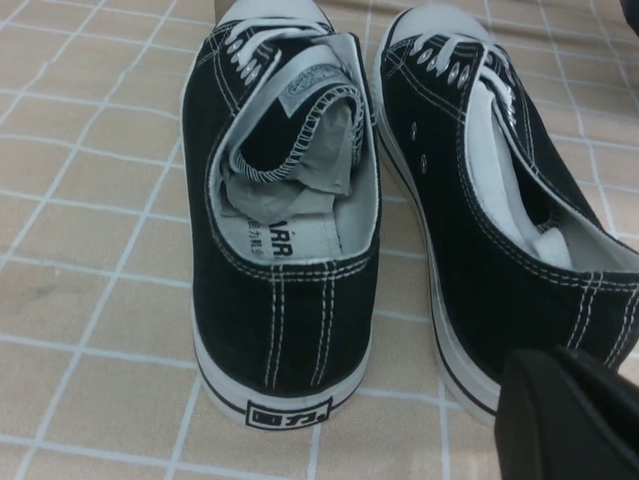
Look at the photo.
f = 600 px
[request] between the spot at pixel (x=363, y=418) and the spot at pixel (x=182, y=163) which is further from camera
[reply] spot at pixel (x=182, y=163)
[request] I want to know how far the spot at pixel (x=583, y=457) is from the camera. In inches, please. Digits only.
[reply] 3.3
[request] Estimate depth: the spot at pixel (x=477, y=197). In inches, please. Digits only.
[reply] 8.5
[request] Which is the more distant of the spot at pixel (x=636, y=69) and the spot at pixel (x=233, y=195)?
[reply] spot at pixel (x=636, y=69)
[request] The spot at pixel (x=636, y=69) to the spot at pixel (x=182, y=163), how far in inches? Digits only.
[reply] 13.4
[request] I'd like the distance from the camera to the spot at pixel (x=401, y=246). In inches, please. Digits only.
[reply] 11.5
[request] How far is the spot at pixel (x=401, y=246) located from the spot at pixel (x=583, y=457) in inches? Digits only.
[reply] 8.3
[request] How much is the distance from the spot at pixel (x=477, y=197) to the spot at pixel (x=233, y=195) in inches? Digits only.
[reply] 3.8
